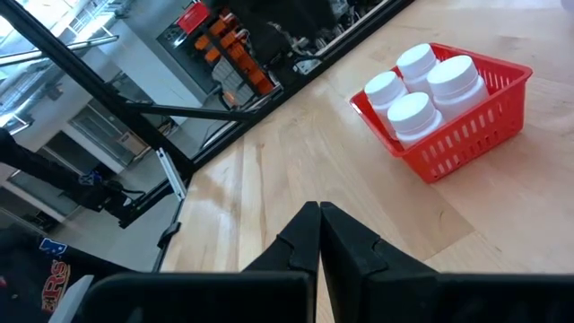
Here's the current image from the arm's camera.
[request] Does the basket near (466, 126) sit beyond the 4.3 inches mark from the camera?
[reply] yes
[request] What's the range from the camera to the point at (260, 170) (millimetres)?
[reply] 531
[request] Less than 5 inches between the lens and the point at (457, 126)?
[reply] no
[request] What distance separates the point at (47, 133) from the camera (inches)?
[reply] 155.8
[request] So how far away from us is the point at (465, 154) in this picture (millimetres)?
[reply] 247
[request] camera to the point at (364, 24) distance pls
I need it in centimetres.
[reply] 70.4
